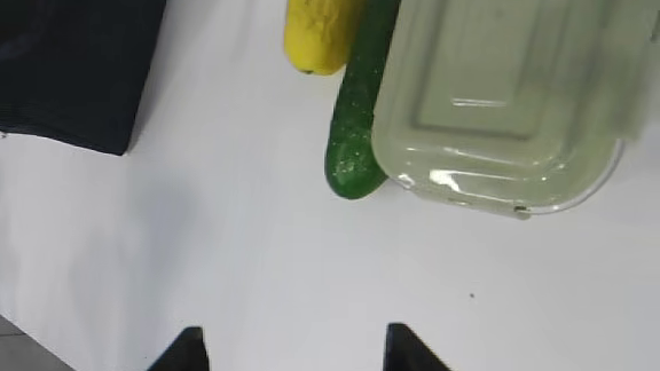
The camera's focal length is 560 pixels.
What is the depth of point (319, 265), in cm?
34.9
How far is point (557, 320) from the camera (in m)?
0.25
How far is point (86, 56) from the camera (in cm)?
43.6
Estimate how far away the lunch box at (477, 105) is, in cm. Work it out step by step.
True size ≈ 10.3 cm
Edge pixels: (375, 105), (638, 105)
Size in the image = 638 - 375 = 263 px
Depth = focal length * true size / size in the image = 560 * 10.3 / 263 = 21.9 cm
